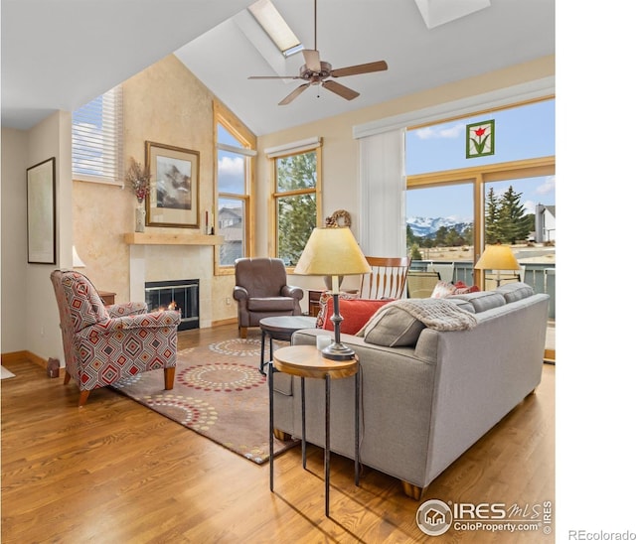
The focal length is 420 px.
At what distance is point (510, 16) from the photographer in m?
3.96

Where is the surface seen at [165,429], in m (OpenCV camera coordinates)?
(-0.95, 0.98, 2.61)

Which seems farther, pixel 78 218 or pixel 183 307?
pixel 183 307

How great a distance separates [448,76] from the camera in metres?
4.75

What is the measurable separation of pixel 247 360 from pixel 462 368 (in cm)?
262

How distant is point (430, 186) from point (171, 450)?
4.11 metres

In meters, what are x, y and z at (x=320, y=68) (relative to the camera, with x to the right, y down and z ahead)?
(0.02, -1.67, 3.45)

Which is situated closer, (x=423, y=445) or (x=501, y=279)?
(x=423, y=445)

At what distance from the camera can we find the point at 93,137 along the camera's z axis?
494 centimetres

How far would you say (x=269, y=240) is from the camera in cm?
677

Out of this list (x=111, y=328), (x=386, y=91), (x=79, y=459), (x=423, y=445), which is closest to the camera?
(x=423, y=445)

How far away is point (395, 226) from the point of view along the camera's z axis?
17.4ft

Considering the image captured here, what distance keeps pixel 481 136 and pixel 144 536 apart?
467 cm

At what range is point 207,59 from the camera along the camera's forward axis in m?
5.69

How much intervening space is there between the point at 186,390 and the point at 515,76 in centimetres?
439

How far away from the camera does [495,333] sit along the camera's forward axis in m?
2.24

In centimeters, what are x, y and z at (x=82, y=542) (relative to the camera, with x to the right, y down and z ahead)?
(-90, 104, 161)

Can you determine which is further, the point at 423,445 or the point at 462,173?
the point at 462,173

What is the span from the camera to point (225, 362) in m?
4.09

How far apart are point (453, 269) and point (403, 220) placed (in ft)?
2.79

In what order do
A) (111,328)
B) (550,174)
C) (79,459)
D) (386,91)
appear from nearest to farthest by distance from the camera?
1. (79,459)
2. (111,328)
3. (550,174)
4. (386,91)

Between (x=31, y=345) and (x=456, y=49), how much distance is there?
540cm

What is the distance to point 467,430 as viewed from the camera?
2.12 m
